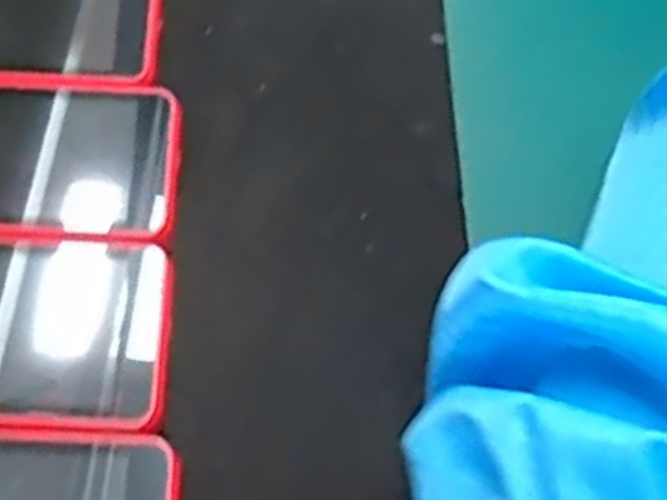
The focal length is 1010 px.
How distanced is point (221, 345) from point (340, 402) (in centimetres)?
4.1

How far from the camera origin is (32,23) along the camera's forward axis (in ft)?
1.174

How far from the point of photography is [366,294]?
332 millimetres

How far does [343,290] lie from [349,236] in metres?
0.022

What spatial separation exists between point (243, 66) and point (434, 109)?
0.073m

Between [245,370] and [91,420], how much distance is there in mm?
52

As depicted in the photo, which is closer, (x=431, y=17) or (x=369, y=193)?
(x=369, y=193)

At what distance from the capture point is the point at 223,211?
1.113ft

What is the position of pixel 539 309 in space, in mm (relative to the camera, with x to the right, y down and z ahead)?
(49, 14, 244)

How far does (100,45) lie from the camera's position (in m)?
0.355

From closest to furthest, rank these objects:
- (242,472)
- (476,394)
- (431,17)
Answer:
(476,394)
(242,472)
(431,17)

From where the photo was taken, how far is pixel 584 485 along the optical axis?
0.218m

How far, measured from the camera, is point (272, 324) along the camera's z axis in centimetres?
32.2

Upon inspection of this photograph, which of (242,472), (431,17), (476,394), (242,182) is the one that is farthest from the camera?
(431,17)

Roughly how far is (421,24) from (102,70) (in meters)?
0.128

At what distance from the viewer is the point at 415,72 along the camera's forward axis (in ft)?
1.266

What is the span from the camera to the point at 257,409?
1.014 ft

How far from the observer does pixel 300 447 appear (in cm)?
30.5

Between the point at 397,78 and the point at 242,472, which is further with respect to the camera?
the point at 397,78

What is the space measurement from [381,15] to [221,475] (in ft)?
0.640

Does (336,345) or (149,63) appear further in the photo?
(149,63)

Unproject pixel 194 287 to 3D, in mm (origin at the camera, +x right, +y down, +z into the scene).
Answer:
(-45, 12, 322)

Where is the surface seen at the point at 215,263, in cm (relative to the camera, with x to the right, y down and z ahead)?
(-3.9, 0.4, 32.8)
